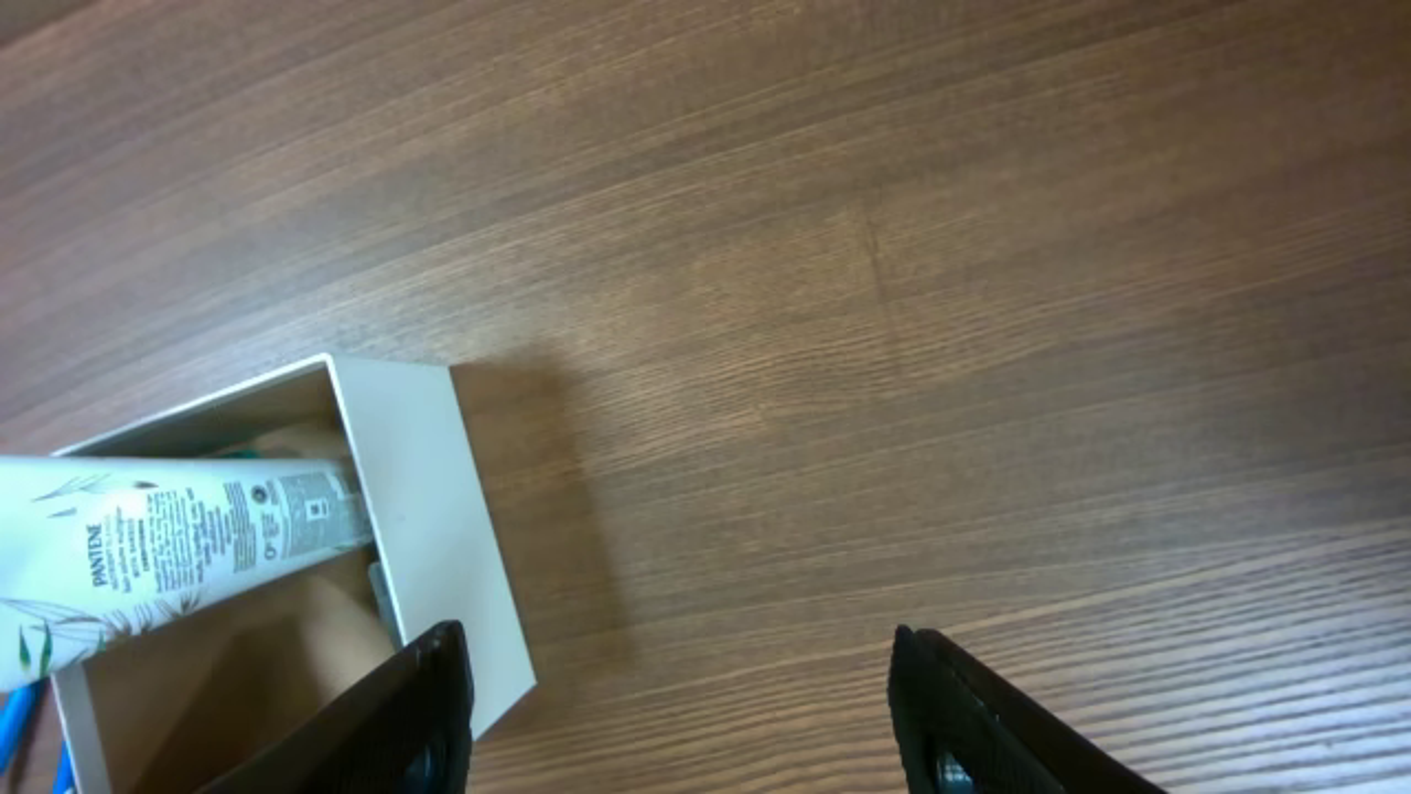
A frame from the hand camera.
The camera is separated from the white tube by 22 centimetres.
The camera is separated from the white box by 42 centimetres.
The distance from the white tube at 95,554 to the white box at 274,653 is 24 centimetres.
